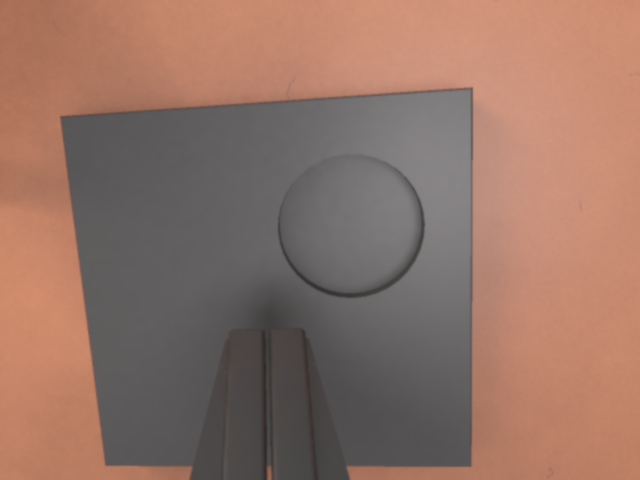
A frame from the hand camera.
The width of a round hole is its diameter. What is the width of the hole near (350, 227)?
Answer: about 34 millimeters
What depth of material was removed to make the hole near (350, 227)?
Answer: about 4 millimeters
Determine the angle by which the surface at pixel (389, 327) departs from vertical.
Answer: about 90 degrees
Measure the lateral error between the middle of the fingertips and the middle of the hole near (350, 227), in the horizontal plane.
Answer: about 31 millimeters
